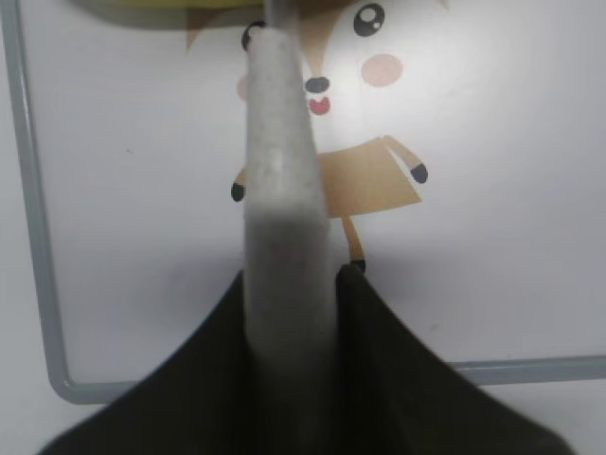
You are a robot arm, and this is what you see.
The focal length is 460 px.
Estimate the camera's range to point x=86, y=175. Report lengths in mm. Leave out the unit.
174
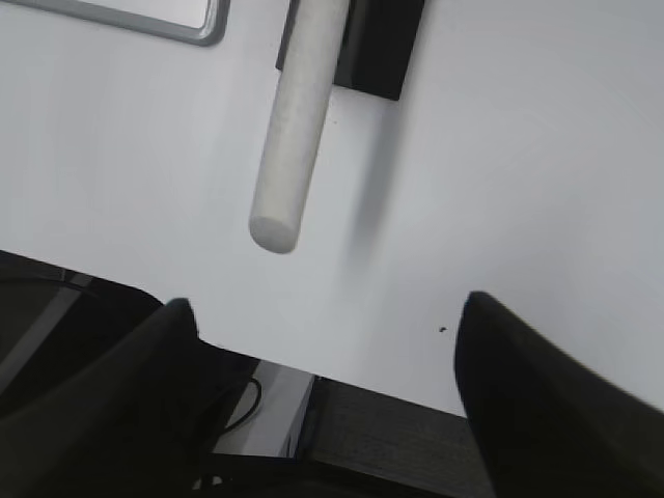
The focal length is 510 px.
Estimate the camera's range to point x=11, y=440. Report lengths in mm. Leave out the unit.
67
